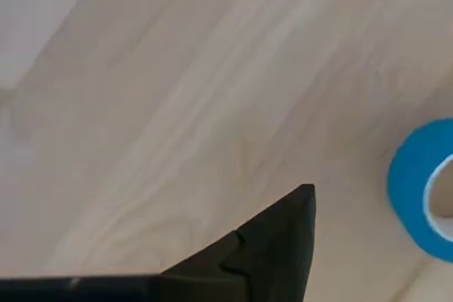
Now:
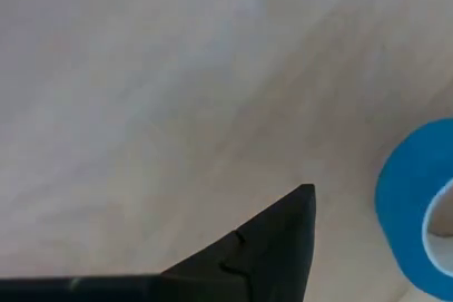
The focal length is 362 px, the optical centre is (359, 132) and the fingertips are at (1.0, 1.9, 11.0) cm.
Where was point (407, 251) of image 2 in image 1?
[412, 222]
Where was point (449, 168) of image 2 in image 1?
[439, 156]
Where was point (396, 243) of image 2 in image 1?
[403, 218]
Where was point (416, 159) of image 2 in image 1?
[411, 153]
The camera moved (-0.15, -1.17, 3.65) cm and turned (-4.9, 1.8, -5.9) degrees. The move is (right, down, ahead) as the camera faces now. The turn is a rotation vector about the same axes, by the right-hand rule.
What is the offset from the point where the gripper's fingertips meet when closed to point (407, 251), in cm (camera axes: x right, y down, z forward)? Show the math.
Same point in image 1: (412, 222)
Lens distortion: small
Corrected for the turn = (412, 222) rotated by (4.9, -1.8, 5.9) degrees = (392, 194)
Disparity in y = 194 − 251 = -57 px
Pixels from centre = 194 − 132 = 62 px
Depth = (focal length × move down − pixels from centre × move ahead) / disparity = (362 × (-1.17) − 62 × 3.65) / (-57) = (-423.54 − 226.3) / (-57) = -649.84 / (-57) = 11.4 cm
Right of the camera = (x − centre x) × depth / focal length = (407 − 359) × 11.4 / 362 = 1.5 cm
Down from the camera = (y − centre y) × depth / focal length = (251 − 132) × 11.4 / 362 = 3.7 cm
From the fingertips = (right, down, depth) − fingertips = (1.5, 3.7, 11.4) − (1.0, 1.9, 11.0) = (0.5, 1.8, 0.4) cm
Between the fingers? no
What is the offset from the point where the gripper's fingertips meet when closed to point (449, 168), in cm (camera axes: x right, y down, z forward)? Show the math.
Same point in image 1: (439, 156)
Lens distortion: small
Corrected for the turn = (439, 156) rotated by (4.9, -1.8, 5.9) degrees = (426, 132)
Disparity in y = 132 − 168 = -36 px
Pixels from centre = 132 − 132 = 0 px
Depth = (focal length × move down − pixels from centre × move ahead) / disparity = (362 × (-1.17) − 0 × 3.65) / (-36) = (-423.54 − 0) / (-36) = -423.54 / (-36) = 11.8 cm
Right of the camera = (x − centre x) × depth / focal length = (449 − 359) × 11.8 / 362 = 2.9 cm
Down from the camera = (y − centre y) × depth / focal length = (168 − 132) × 11.8 / 362 = 1.2 cm
From the fingertips = (right, down, depth) − fingertips = (2.9, 1.2, 11.8) − (1.0, 1.9, 11.0) = (1.9, -0.7, 0.8) cm
Between the fingers? maybe
